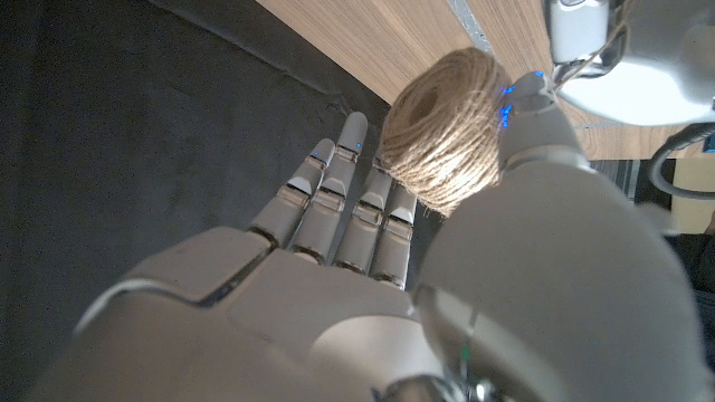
What's the camera-distance offset of pixel (232, 165) beyond pixel (469, 84)?
Answer: ~30 centimeters.
Tell me the distance between the camera and the spool near (440, 127).
Answer: ~10 centimeters.
So which is further, pixel (608, 84) or pixel (283, 209)?
Answer: Pixel (608, 84).
Can you tell me which is farther away, pixel (437, 97) or pixel (98, 187)?
Answer: Pixel (98, 187).
